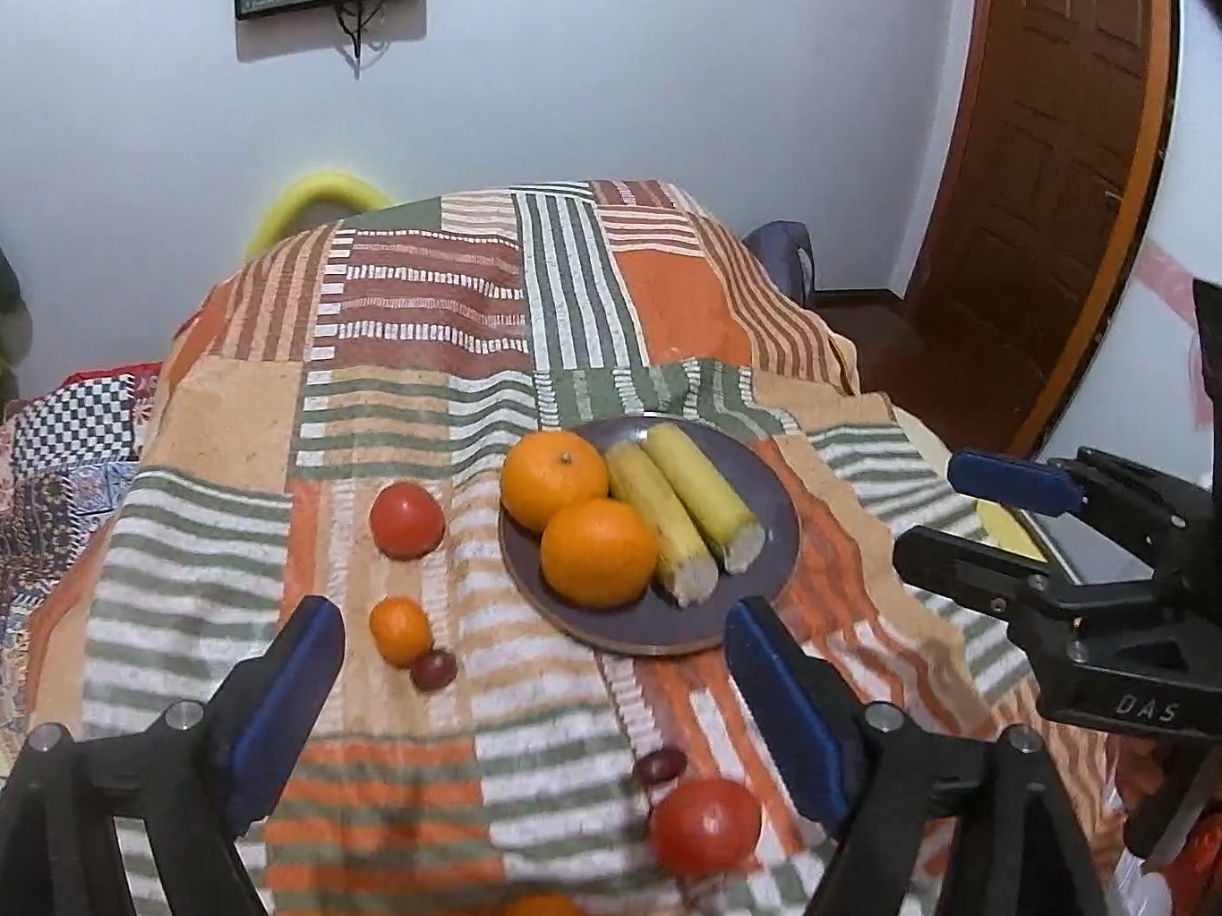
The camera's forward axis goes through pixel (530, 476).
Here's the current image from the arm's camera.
where is the small mandarin relative to the camera? answer as x, y, z in inches, using x right, y down, z forward. -> (-2.8, 3.6, 10.8)
Using a camera-centered coordinate system with x right, y down, z forward, where is the dark grape, in inches? -> (-2.1, 4.4, 10.7)
